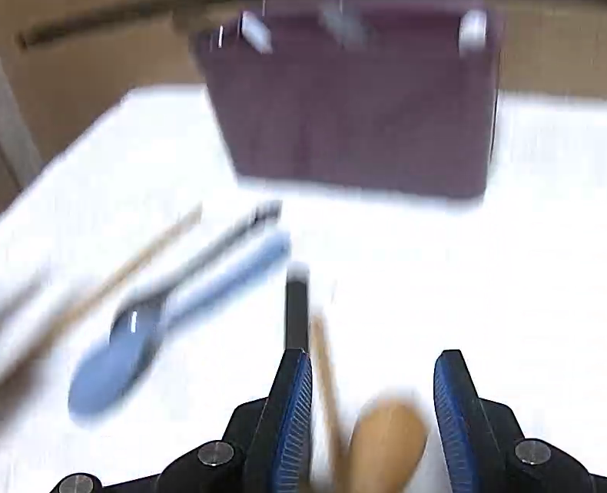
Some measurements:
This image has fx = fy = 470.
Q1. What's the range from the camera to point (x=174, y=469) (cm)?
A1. I'd estimate 7.7 centimetres.

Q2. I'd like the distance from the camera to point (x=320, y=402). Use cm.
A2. Roughly 19.7 centimetres from the viewpoint.

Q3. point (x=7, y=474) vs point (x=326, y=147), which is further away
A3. Point (x=326, y=147).

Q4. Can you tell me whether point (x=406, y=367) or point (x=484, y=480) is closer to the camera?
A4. Point (x=484, y=480), it seems.

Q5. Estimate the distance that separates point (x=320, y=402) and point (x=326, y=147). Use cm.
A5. roughly 15.3 centimetres

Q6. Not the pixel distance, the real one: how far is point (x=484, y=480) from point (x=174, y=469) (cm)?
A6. My estimate is 5.5 centimetres.

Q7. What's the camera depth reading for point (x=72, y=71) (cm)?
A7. That's 53.6 centimetres.

